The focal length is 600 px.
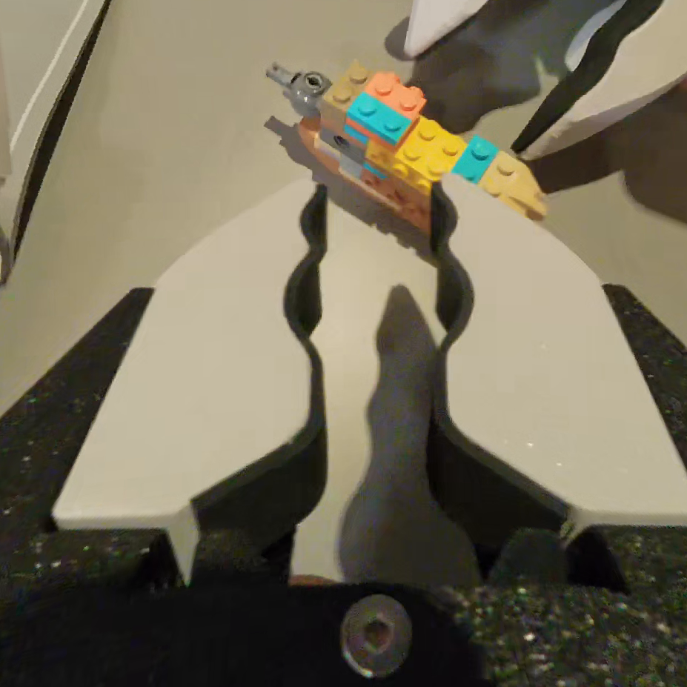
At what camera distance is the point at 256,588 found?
0.059m

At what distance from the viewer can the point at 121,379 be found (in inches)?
3.27

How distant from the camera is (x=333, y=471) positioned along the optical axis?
17.4cm

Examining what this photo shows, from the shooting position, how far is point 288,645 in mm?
56

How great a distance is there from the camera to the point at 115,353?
8.6 cm

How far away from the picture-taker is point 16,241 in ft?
0.587

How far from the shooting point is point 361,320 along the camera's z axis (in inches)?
7.17

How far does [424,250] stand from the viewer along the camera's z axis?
0.188m

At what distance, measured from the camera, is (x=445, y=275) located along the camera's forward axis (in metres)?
0.100
